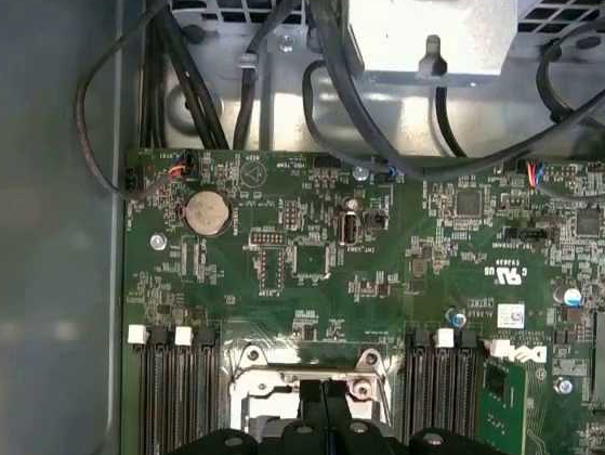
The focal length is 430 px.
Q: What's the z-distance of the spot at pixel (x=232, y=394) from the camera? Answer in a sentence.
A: It's roughly 20.0 cm from the lens.
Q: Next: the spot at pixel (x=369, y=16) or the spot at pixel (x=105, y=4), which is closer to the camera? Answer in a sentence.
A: The spot at pixel (x=369, y=16) is nearer the lens.
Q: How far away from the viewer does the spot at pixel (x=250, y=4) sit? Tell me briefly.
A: Roughly 19.1 cm.
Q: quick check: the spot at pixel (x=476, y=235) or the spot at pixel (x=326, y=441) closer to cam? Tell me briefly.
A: Should be the spot at pixel (x=326, y=441).
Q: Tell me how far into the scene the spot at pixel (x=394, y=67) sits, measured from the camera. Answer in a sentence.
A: Its depth is about 12.1 cm.
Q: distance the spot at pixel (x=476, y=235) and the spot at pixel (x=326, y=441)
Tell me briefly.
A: 13.1 cm
